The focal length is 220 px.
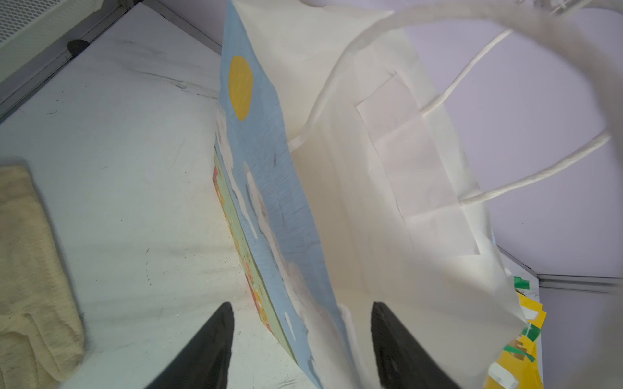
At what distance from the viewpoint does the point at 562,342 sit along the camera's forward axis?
58.0cm

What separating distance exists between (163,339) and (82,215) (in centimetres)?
17.2

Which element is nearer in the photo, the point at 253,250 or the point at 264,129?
the point at 264,129

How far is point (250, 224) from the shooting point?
17.5cm

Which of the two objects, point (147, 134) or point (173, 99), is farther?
point (173, 99)

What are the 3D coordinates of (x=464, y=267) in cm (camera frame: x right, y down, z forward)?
(10.9, 4.9, 15.0)

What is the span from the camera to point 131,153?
0.299 m

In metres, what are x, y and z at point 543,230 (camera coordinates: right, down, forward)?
(0.533, 0.081, 0.491)

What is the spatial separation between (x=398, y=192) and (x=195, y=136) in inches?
11.95

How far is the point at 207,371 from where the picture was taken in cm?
7.0

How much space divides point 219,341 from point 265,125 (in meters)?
0.084

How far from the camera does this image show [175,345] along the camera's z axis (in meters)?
0.271

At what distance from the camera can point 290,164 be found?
0.094 meters

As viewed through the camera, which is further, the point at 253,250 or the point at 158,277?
the point at 158,277

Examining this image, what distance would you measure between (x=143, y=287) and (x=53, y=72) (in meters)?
0.289

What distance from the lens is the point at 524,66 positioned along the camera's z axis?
0.264 meters

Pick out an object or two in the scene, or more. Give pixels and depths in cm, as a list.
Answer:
- printed wall [270,169]: 11.0 cm

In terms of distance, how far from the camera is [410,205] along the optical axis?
171mm
